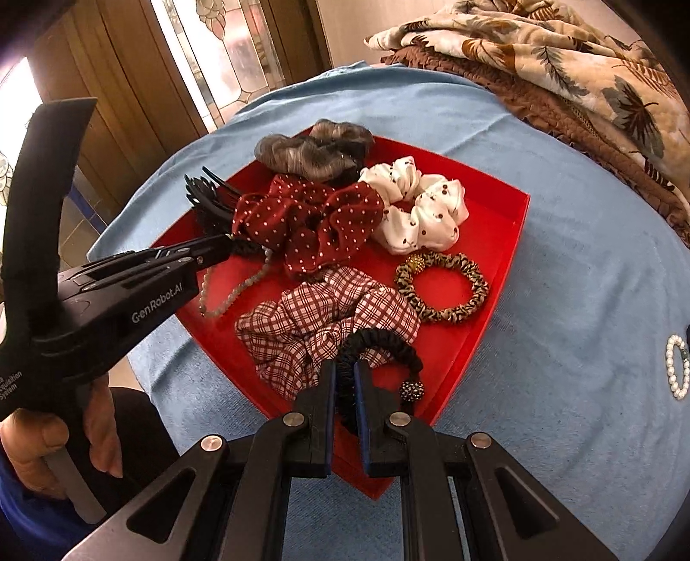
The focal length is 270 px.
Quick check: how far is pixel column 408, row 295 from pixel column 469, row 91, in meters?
0.481
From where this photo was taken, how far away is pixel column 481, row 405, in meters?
0.129
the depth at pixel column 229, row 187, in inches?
7.8
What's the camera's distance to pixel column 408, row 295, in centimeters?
15.5
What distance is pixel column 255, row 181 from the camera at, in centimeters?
23.6
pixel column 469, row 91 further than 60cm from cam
no
